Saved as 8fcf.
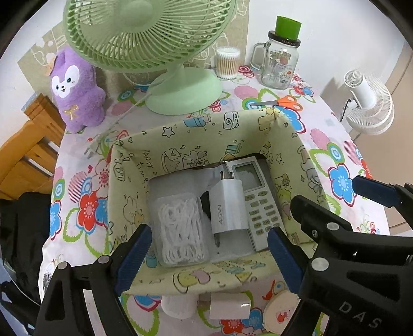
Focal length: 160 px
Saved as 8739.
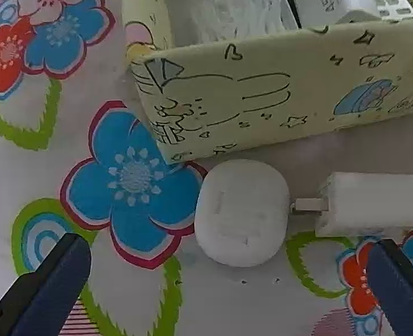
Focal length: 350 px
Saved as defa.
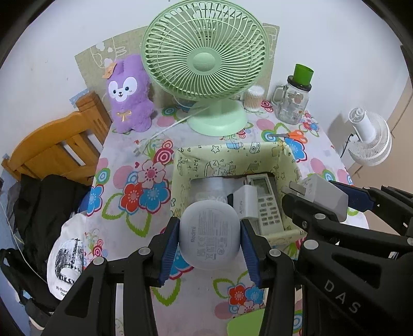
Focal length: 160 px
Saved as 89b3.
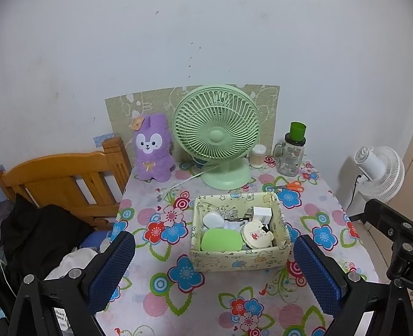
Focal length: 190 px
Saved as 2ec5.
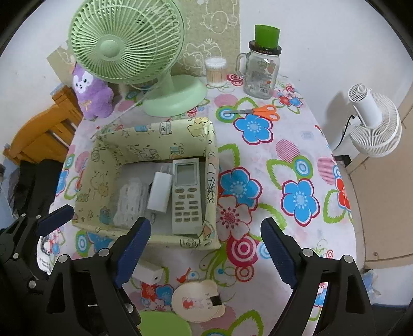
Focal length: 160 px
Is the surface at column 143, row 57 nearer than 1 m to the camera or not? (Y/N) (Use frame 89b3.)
Y
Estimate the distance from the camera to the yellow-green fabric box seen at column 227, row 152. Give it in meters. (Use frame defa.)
Approximately 0.259 m
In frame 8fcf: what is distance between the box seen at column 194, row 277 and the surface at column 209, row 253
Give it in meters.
Approximately 0.078 m
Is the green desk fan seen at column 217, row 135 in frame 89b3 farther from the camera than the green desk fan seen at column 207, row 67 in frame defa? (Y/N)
Y
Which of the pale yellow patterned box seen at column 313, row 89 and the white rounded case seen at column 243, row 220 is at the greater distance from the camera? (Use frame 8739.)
The white rounded case
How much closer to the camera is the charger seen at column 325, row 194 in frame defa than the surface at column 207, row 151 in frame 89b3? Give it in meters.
0.390 m
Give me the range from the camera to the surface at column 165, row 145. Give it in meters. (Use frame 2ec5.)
Approximately 0.237 m
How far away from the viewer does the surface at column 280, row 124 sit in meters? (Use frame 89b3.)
Approximately 0.676 m
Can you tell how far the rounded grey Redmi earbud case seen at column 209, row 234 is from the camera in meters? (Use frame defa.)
Approximately 0.103 m
